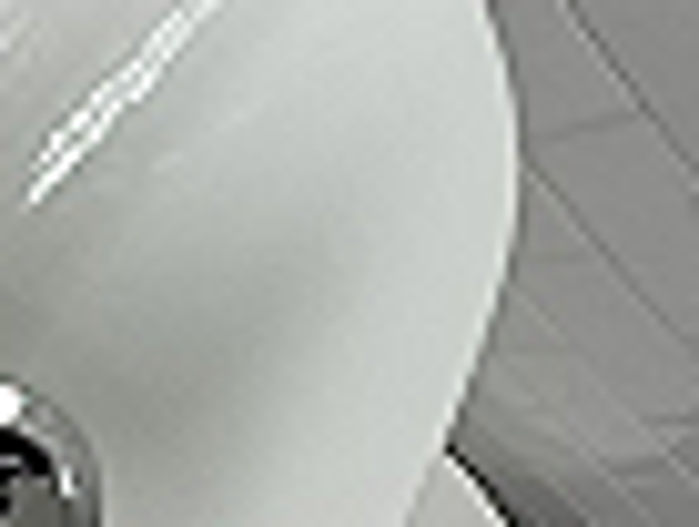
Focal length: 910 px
Input: Work out which of the spot at pixel 552,258 and the spot at pixel 278,471 is closer to the camera.
Output: the spot at pixel 278,471
Input: Work out which of the spot at pixel 329,167 and the spot at pixel 5,217 is closer to the camera.
Output: the spot at pixel 5,217
Input: Work out which of the spot at pixel 440,35 and the spot at pixel 157,369 is closer to the camera.
Output: the spot at pixel 157,369
Input: How far does the spot at pixel 319,298 lie from the point of view of this shot?
Output: roughly 27.1cm
